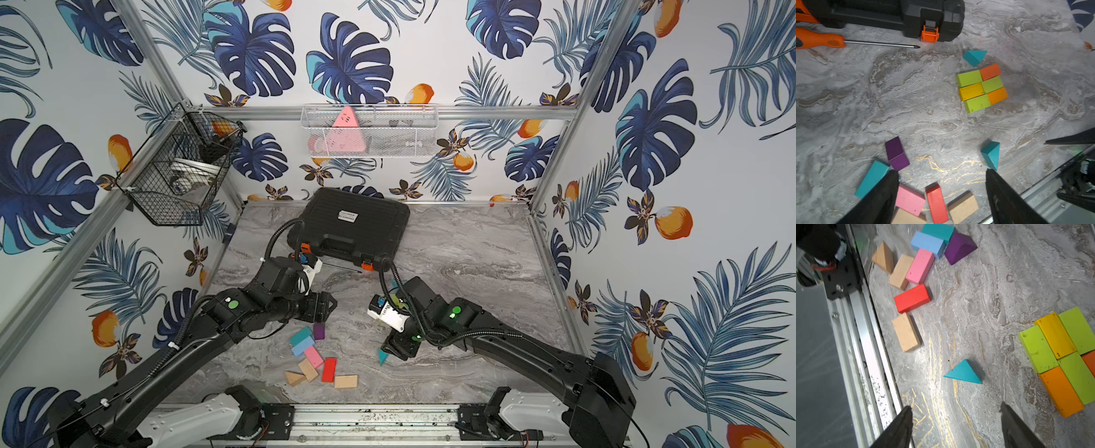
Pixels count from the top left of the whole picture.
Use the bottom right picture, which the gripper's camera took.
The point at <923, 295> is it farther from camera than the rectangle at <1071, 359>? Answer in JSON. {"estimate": true}
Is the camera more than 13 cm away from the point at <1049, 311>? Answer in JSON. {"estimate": true}
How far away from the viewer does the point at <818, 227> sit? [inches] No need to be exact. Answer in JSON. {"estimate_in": 10}
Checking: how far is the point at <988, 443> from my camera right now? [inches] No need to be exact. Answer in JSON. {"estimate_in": 8}
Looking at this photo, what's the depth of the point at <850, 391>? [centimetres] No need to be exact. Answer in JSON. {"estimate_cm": 26}
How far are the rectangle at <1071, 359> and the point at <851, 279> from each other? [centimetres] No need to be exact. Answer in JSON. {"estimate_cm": 40}
